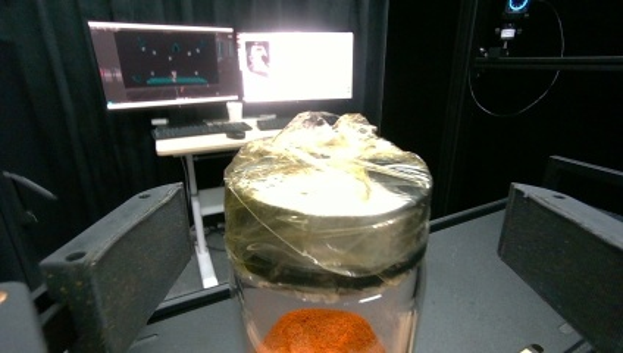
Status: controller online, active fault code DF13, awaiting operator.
<question>Please compare the spot at pixel column 256, row 68 and the spot at pixel column 479, row 147 and say which is nearer to the camera. Use a full sentence.</question>
<answer>Of the spot at pixel column 256, row 68 and the spot at pixel column 479, row 147, nearest the camera position is the spot at pixel column 479, row 147.</answer>
<question>Depth reading at the spot at pixel column 58, row 212? Use a full sentence.</question>
<answer>Measured from the camera, the spot at pixel column 58, row 212 is 1.60m away.</answer>
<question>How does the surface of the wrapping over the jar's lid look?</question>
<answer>Shiny, crinkled and see-through</answer>
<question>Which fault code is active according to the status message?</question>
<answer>The active fault code is DF13.</answer>
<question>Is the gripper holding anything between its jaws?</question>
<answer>No, the jaws are wide open with a gap on either side of the jar.</answer>
<question>Let me know the depth of the spot at pixel column 200, row 184. Use a full sentence.</question>
<answer>From the viewpoint of this photo, the spot at pixel column 200, row 184 is 1.75m away.</answer>
<question>Depth-wise, the white desk @ column 199, row 140 or the spot at pixel column 212, row 199: which comes first? Use a full sentence.</question>
<answer>Between the white desk @ column 199, row 140 and the spot at pixel column 212, row 199, the one that comes first in depth is the white desk @ column 199, row 140.</answer>
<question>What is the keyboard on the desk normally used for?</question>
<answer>Typing on a computer</answer>
